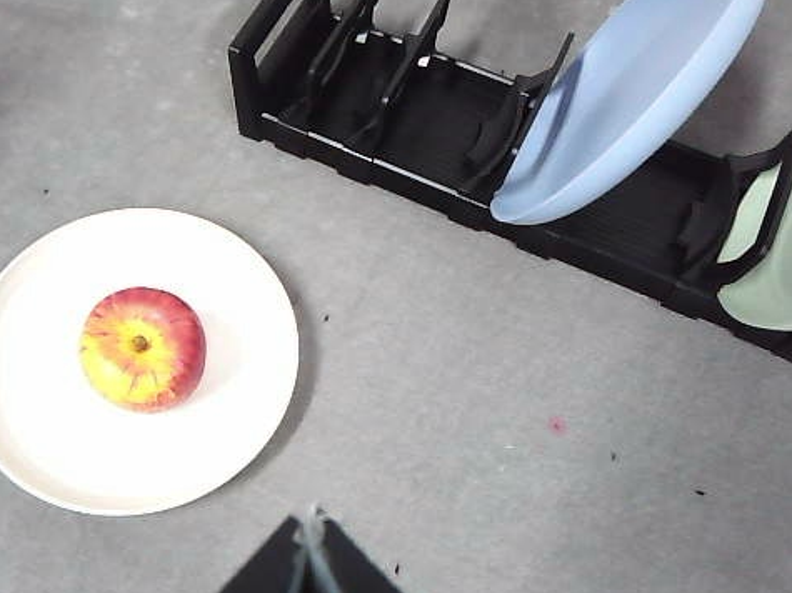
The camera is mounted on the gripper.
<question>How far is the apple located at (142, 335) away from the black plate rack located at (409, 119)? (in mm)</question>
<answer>261 millimetres</answer>
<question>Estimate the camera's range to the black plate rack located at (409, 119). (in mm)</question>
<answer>537 millimetres</answer>
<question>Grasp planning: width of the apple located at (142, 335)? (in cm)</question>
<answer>6.6 centimetres</answer>
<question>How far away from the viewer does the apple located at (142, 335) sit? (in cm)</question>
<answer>41.4 centimetres</answer>
